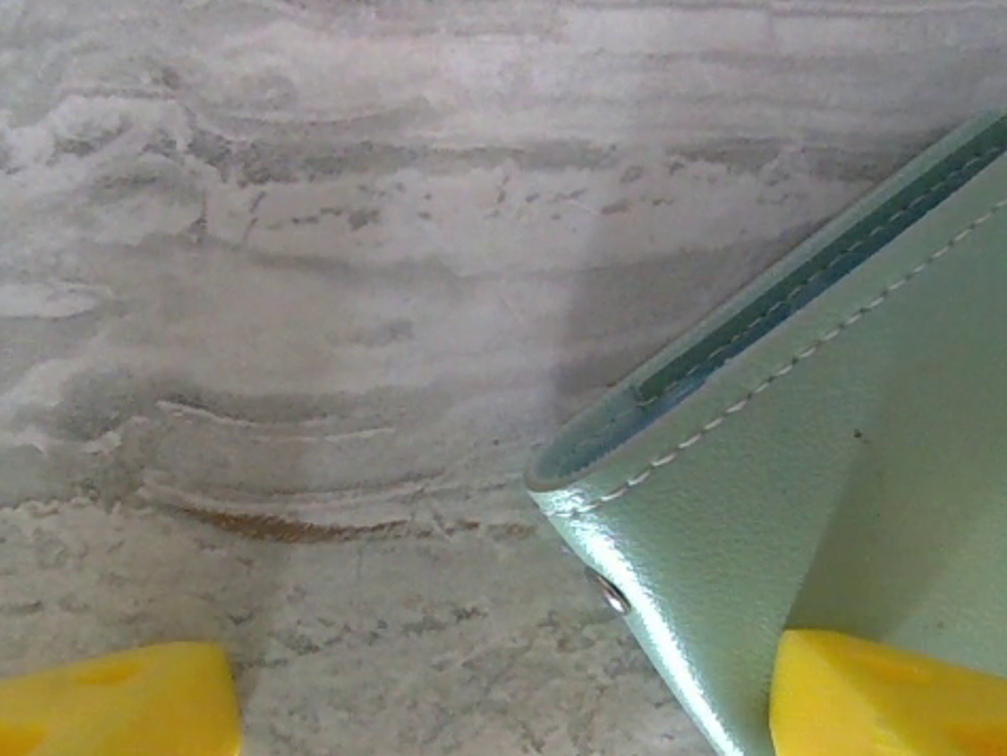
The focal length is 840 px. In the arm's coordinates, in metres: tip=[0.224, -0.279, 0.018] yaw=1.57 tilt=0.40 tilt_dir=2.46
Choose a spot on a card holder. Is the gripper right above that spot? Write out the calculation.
Card holder: at (893, 451)
Spot straight below the gripper: (480, 650)
Error right in the picture ~ 0.040 m
Error up in the picture ~ 0.026 m
Picture right, in the arm's axes = (cos(yaw), sin(yaw)) = (cos(1.57), sin(1.57)) = (0.001, 1.000)
Picture up, in the arm's axes = (-sin(yaw), cos(yaw)) = (-1.000, 0.001)
Move = error right * picture right + error up * picture up = 0.040 * (0.001, 1.000) + 0.026 * (-1.000, 0.001) = (-0.026, 0.040) m
New position = tip + move = (0.224, -0.279) + (-0.026, 0.040) = (0.198, -0.239) m
Length of the move = sqrt((-0.026)**2 + 0.040**2) = 0.048 m
Lined up (within 0.02 m)? 0.048 >= 0.02, so no
